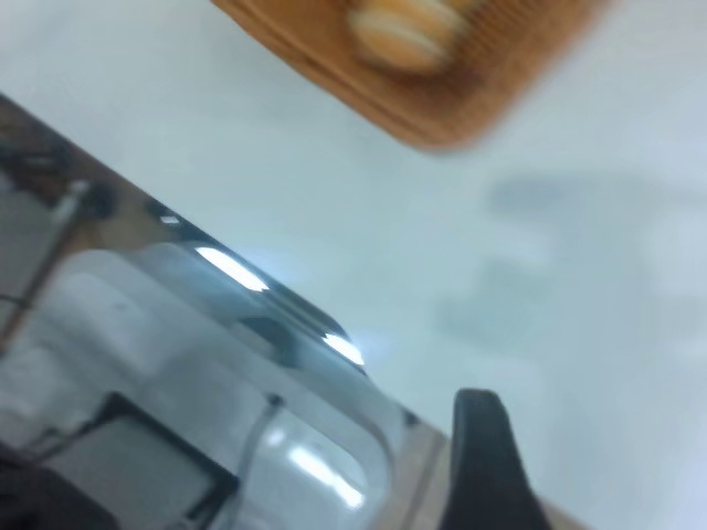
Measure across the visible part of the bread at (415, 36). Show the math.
True span ≈ 6.2 cm
Endpoints: (354, 36), (461, 36)
Span in pixels = 461 - 354 = 107 px
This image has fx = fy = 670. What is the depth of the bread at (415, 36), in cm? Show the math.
Depth = focal length × true span / span in pixels = 670 × 6.2 / 107 = 38.8 cm
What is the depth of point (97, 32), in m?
0.462
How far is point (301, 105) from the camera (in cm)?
44.3
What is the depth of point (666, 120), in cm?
40.4
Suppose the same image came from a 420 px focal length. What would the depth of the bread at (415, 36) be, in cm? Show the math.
Depth = focal length × true span / span in pixels = 420 × 6.2 / 107 = 24.3 cm
